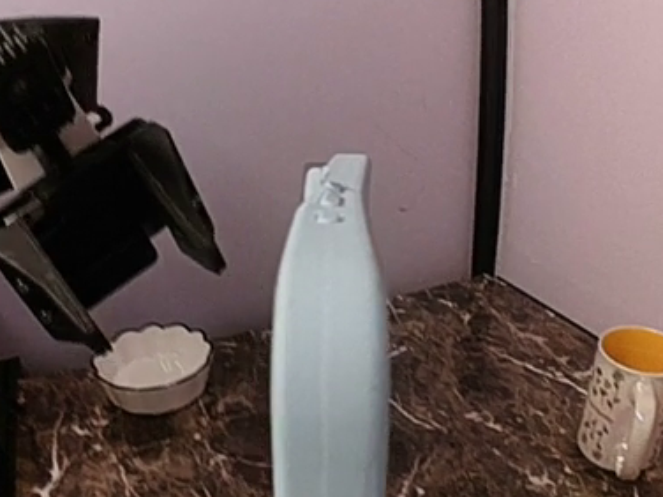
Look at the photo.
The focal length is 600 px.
I'm trying to tell which is farther from the camera, pixel [649, 305] or pixel [13, 60].
Pixel [649, 305].

what depth is pixel [655, 279] at
Roughly 670 mm.

distance camera pixel [360, 418]
Roughly 62 mm.

Find the depth of pixel [579, 147].
Roughly 754 mm.

Estimate the distance that separates pixel [320, 344] and pixel [283, 439].
Roughly 11 mm.

Where along the depth axis is pixel [320, 344], counting from the camera?
Roughly 63 mm.

Is pixel [283, 439] less than 30 mm from the camera? Write 1 for yes and 0 for no.
0

